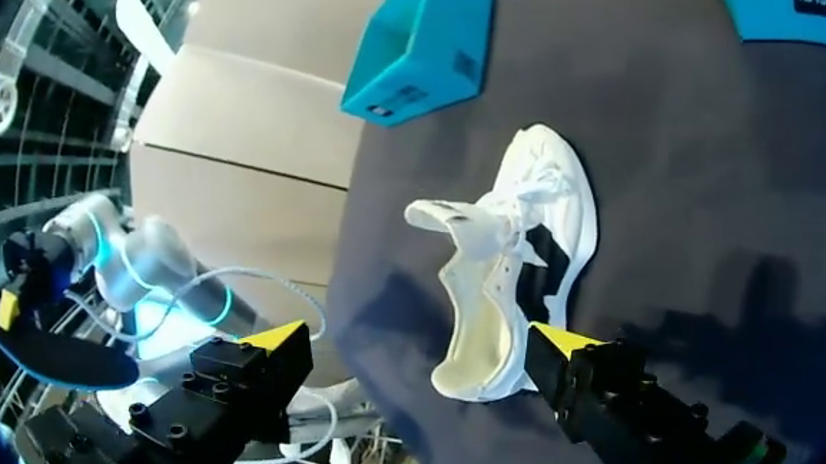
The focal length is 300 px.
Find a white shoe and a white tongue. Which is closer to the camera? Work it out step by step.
White shoe: at (540, 188), depth ≈ 25.1 cm
White tongue: at (477, 231), depth ≈ 21.3 cm
Comparison: 21.3 < 25.1
Answer: white tongue
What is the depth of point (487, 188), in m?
0.416
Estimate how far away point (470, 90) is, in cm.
46.1
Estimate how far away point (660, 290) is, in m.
0.195
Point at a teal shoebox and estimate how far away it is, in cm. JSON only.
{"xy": [423, 50], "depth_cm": 39.9}
